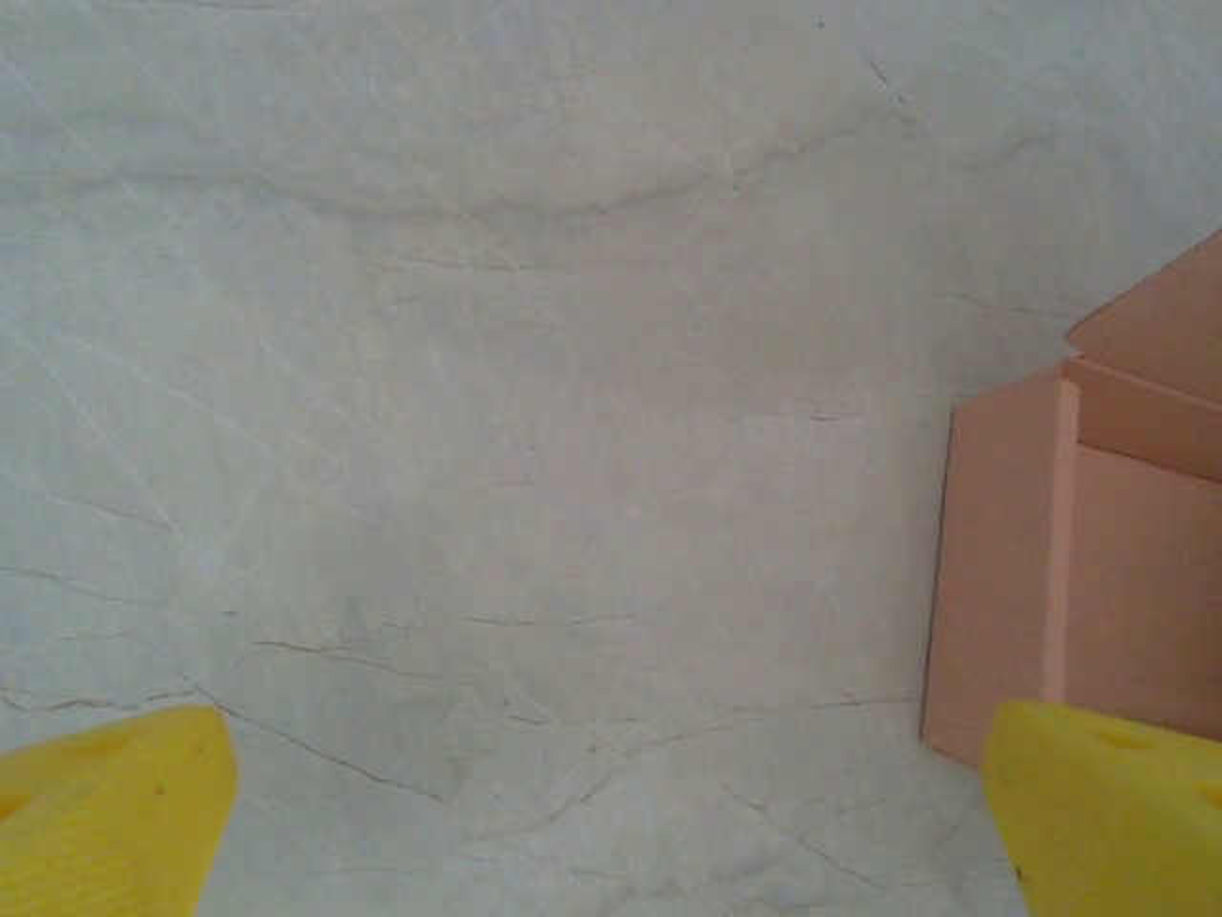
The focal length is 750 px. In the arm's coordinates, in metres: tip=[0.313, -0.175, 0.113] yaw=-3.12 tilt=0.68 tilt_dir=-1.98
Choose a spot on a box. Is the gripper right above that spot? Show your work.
Box: pixel (1135, 409)
Where the gripper would land: (479, 666)
Error right in the image ≈ 0.178 m
Error up in the image ≈ 0.066 m
Image right, in the arm's axes = (cos(yaw), sin(yaw)) = (cos(-3.12), sin(-3.12)) = (-1.000, -0.022)
Image up, in the arm's axes = (-sin(yaw), cos(yaw)) = (0.022, -1.000)
Move = error right × image right + error up × image up = 0.178 × (-1.000, -0.022) + 0.066 × (0.022, -1.000) = (-0.177, -0.070) m
Goal = tip + move = (0.313, -0.175) + (-0.177, -0.070) = (0.136, -0.245) m
Length of the move = √((-0.177)² + (-0.070)²) = 0.190 m
Lined up (within 0.02 m)? 0.190 ≥ 0.02, so no
